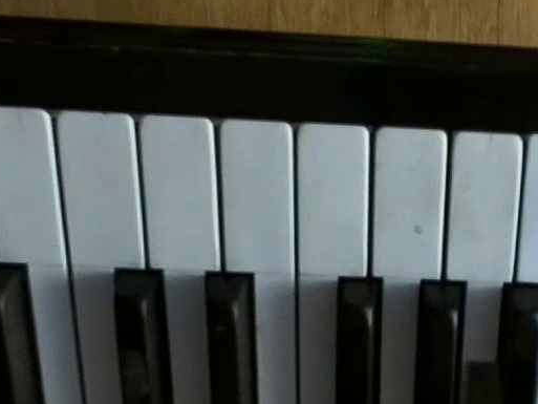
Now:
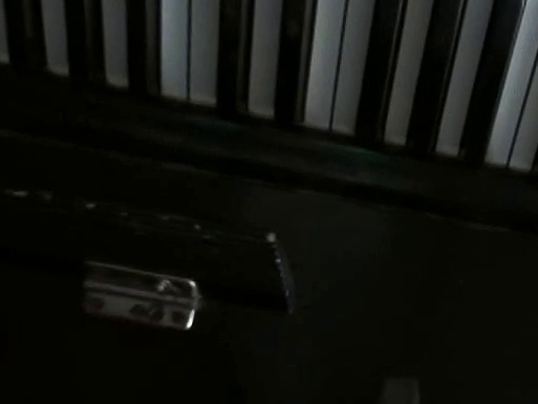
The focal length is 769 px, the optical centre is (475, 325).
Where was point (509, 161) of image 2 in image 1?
out of view
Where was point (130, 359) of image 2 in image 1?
out of view
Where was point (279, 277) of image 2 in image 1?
out of view
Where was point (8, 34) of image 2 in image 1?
out of view
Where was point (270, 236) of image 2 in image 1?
out of view
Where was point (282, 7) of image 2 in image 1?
[210, 392]
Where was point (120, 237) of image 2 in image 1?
out of view
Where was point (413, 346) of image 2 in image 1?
out of view
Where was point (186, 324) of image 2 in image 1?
out of view
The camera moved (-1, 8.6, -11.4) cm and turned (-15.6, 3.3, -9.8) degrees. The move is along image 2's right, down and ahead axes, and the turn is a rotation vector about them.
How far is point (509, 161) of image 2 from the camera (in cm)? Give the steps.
Same point in image 1: out of view, so can't triangulate
Depth ≈ 41.2 cm
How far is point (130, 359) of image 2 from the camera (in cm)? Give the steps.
Same point in image 1: out of view, so can't triangulate
Depth ≈ 31.3 cm
